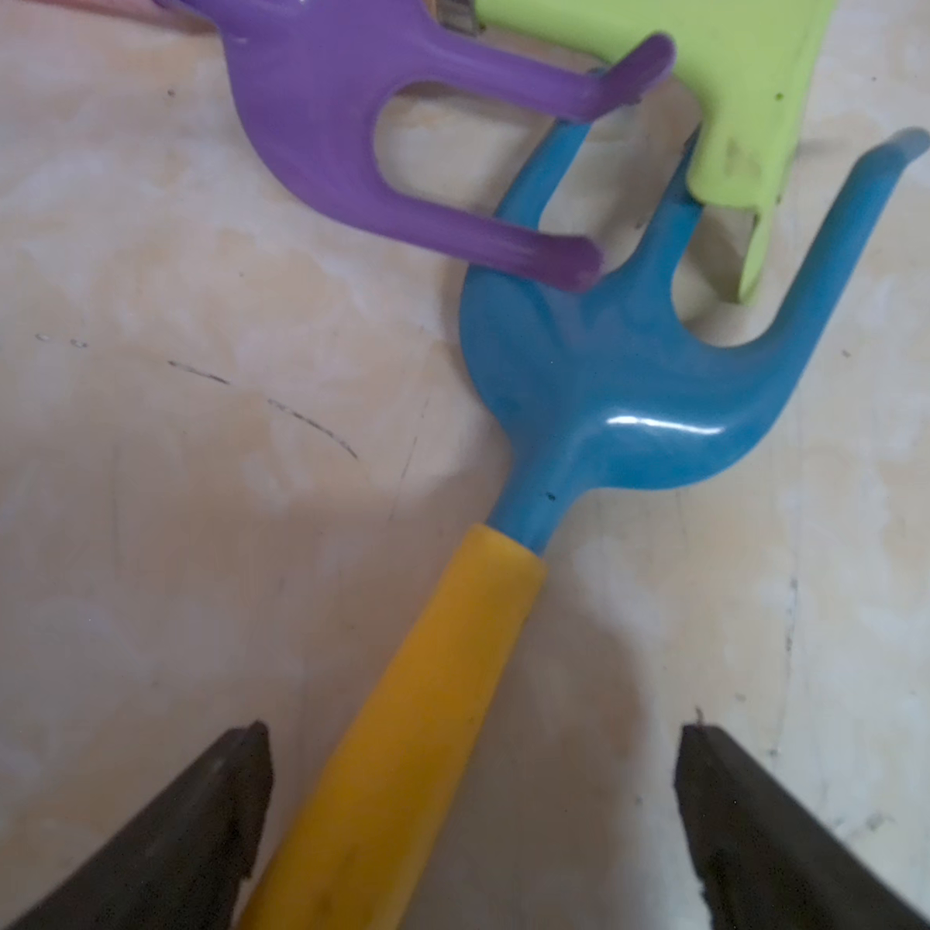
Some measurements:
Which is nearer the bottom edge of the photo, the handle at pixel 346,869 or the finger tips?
the handle at pixel 346,869
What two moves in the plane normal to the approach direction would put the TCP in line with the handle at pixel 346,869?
2.0 cm to the left; 0.3 cm down
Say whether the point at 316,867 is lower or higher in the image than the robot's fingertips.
lower
